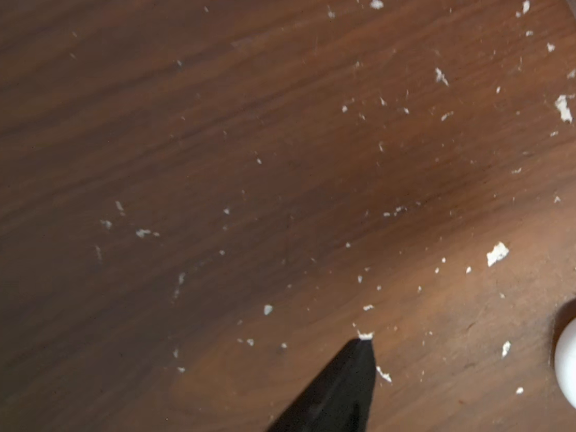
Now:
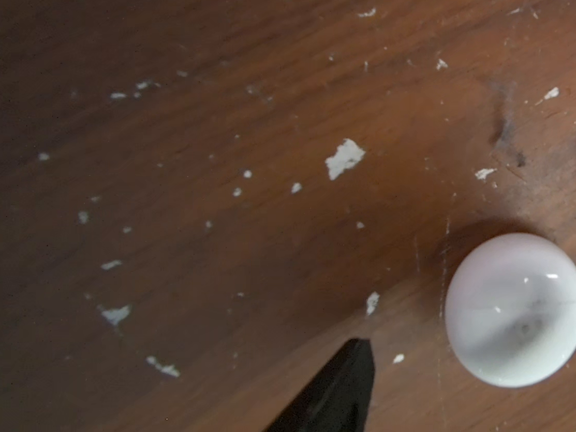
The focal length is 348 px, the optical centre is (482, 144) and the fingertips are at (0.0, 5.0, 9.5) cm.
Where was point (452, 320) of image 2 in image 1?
[560, 367]
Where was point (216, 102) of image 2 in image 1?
[433, 218]
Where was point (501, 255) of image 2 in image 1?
out of view
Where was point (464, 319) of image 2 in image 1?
[568, 367]
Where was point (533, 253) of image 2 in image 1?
out of view
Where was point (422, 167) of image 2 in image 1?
[543, 261]
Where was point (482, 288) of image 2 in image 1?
out of view
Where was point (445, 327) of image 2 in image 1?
[554, 371]
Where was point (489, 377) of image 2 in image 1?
out of view
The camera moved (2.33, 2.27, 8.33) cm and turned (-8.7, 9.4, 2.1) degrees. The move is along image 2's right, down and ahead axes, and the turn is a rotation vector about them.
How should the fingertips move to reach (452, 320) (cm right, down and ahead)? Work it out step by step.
In image 1: (560, 367)
Lens distortion: small
Corrected for the turn = (560, 367) rotated by (8.7, -9.4, -2.1) degrees = (504, 293)
Parallax in x = 504 - 452 = 52 px
Pixels from centre = 504 - 482 = 22 px
Depth = (focal length * move right - pixels from centre * move ahead) / parallax = (348 * 2.33 - 22 * 8.33) / 52 = (810.84 - 183.26) / 52 = 627.58 / 52 = 12.1 cm
Right of the camera ≈ -1.0 cm
Down from the camera ≈ 5.7 cm
Offset = (right, down, depth) - fingertips = (-1.0, 5.7, 12.1) - (0.0, 5.0, 9.5) = (-1.0, 0.7, 2.6) cm
If I closed now, would that point be between the fingertips? no
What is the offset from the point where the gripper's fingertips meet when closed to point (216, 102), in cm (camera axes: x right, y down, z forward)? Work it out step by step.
In image 1: (433, 218)
Lens distortion: small
Corrected for the turn = (433, 218) rotated by (8.7, -9.4, -2.1) degrees = (376, 169)
Parallax in x = 376 - 216 = 160 px
Pixels from centre = 376 - 482 = -106 px
Depth = (focal length * move right - pixels from centre * move ahead) / parallax = (348 * 2.33 - (-106) * 8.33) / 160 = (810.84 - (-882.98)) / 160 = 1693.82 / 160 = 10.6 cm
Right of the camera = (x - centre x) * depth / focal length = (216 - 482) * 10.6 / 348 = -8.1 cm
Down from the camera = (y - centre y) * depth / focal length = (102 - 144) * 10.6 / 348 = -1.3 cm
Offset = (right, down, depth) - fingertips = (-8.1, -1.3, 10.6) - (0.0, 5.0, 9.5) = (-8.1, -6.3, 1.1) cm
If I closed now, would that point be between the fingertips? no
